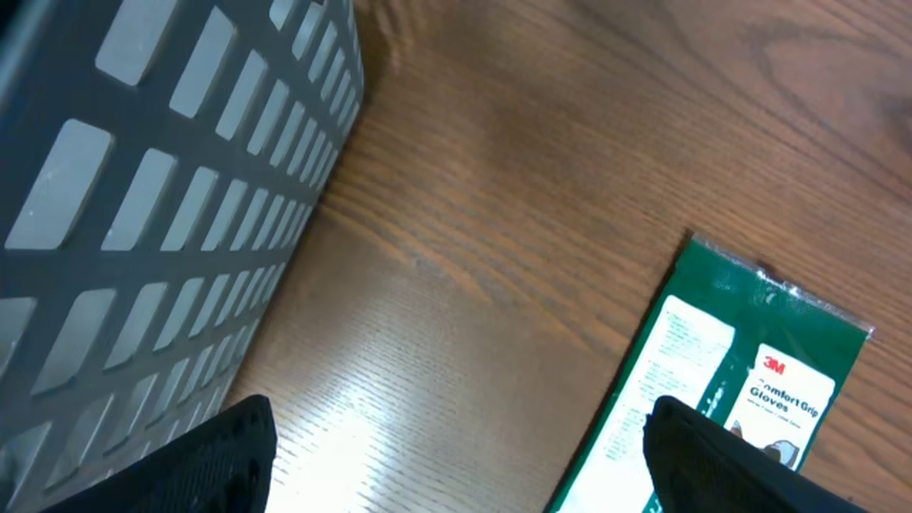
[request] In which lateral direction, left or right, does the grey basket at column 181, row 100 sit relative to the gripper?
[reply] left
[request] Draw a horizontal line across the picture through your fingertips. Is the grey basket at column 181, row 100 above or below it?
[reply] above
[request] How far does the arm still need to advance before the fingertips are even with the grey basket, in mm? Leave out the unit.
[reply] 44
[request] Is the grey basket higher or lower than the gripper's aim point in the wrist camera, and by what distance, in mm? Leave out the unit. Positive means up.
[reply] 58
